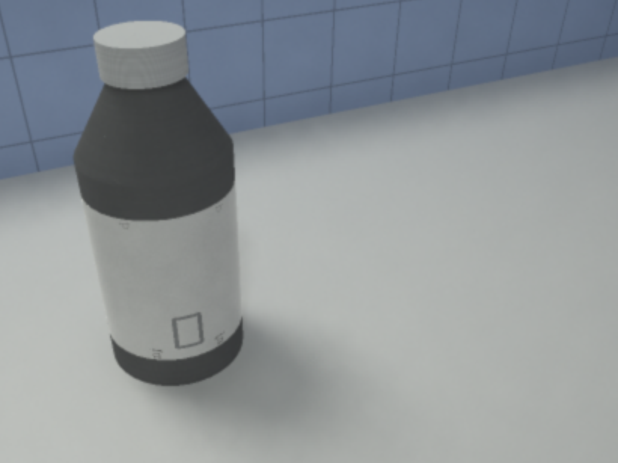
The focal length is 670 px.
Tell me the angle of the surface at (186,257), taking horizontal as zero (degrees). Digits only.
90

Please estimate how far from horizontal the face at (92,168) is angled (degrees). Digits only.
60

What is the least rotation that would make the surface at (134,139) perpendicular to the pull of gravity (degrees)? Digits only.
59

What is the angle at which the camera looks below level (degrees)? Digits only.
33

